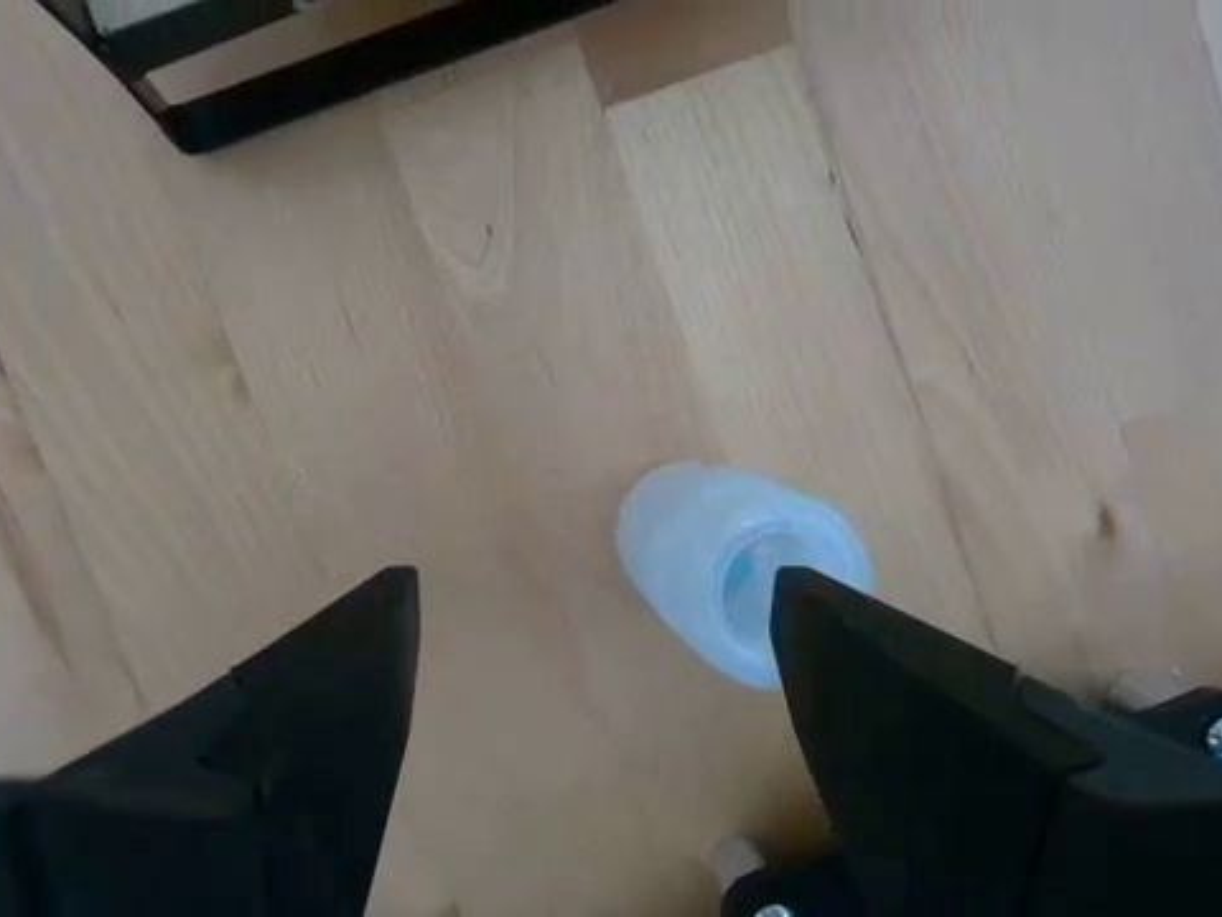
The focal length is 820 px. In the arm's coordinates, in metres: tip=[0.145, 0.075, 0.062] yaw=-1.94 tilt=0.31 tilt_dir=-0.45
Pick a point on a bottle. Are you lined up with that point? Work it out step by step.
Bottle: at (693, 543)
Going straight down, the gripper lands at: (575, 517)
Offset right in the picture ≈ 0.017 m
Offset up in the picture ≈ 0.001 m
Picture right, in the arm's axes = (cos(yaw), sin(yaw)) = (cos(-1.94), sin(-1.94)) = (-0.361, -0.933)
Picture up, in the arm's axes = (-sin(yaw), cos(yaw)) = (0.933, -0.361)
Move = offset right × picture right + offset up × picture up = 0.017 × (-0.361, -0.933) + 0.001 × (0.933, -0.361) = (-0.005, -0.016) m
Goal = tip + move = (0.145, 0.075) + (-0.005, -0.016) = (0.140, 0.059) m
Length of the move = √((-0.005)² + (-0.016)²) = 0.017 m
Lined up (within 0.02 m)? 0.017 < 0.02, so yes
